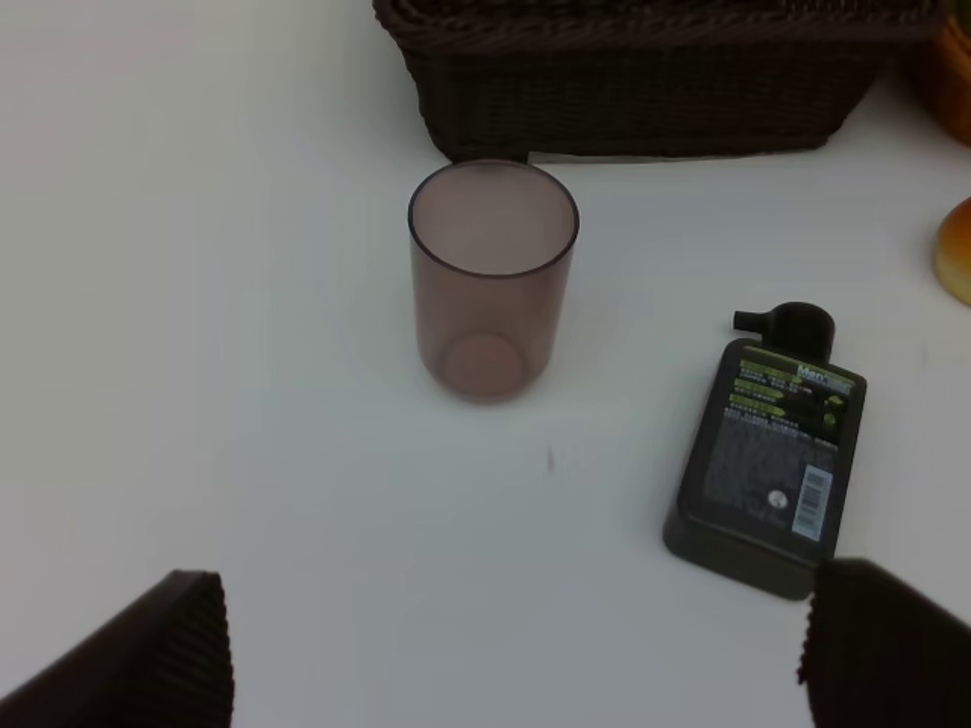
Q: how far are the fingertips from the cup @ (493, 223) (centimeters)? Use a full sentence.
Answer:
The separation between the fingertips and the cup @ (493, 223) measures 30.4 centimeters.
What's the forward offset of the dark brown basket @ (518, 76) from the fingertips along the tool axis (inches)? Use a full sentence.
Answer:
Measured along the approach axis, the fingertips are short of the dark brown basket @ (518, 76) by 15.1 inches.
